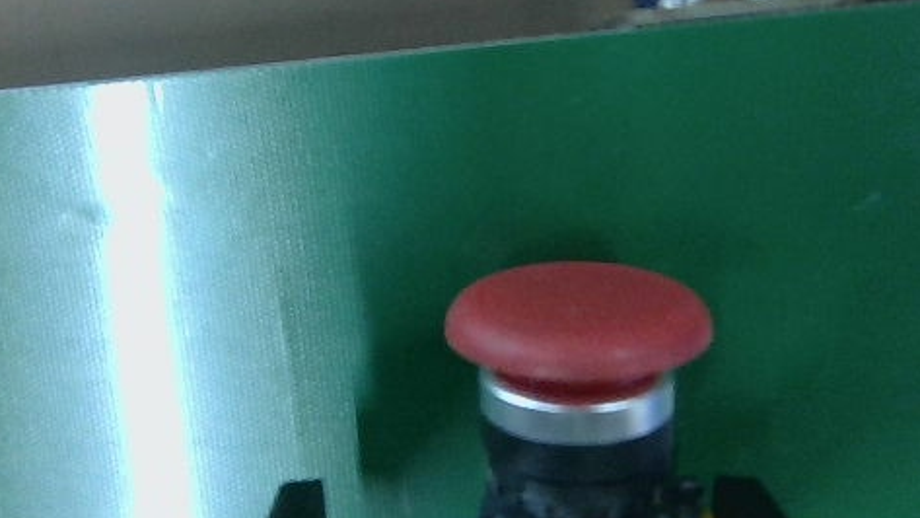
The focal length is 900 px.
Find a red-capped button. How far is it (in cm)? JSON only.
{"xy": [568, 332], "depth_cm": 13.1}
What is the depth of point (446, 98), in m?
0.154
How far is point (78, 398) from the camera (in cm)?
16.8
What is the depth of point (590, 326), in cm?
13.2
